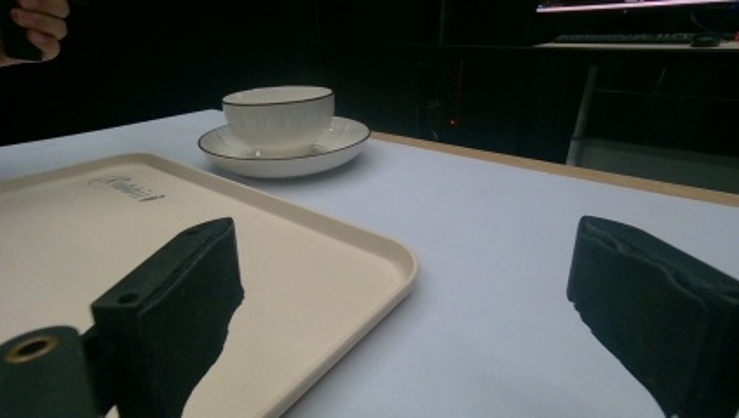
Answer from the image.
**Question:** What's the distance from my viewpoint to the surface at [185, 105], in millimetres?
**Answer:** 1003 millimetres

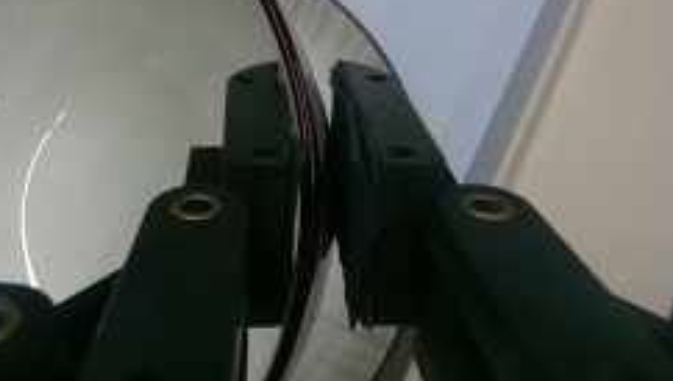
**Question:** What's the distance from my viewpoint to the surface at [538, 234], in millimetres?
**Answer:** 73 millimetres

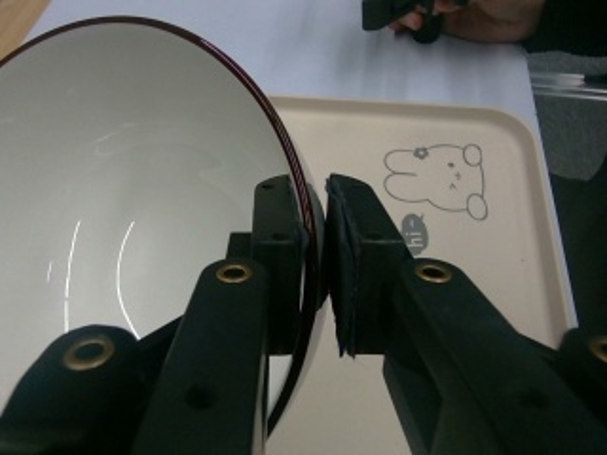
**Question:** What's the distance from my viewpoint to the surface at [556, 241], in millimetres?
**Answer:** 271 millimetres

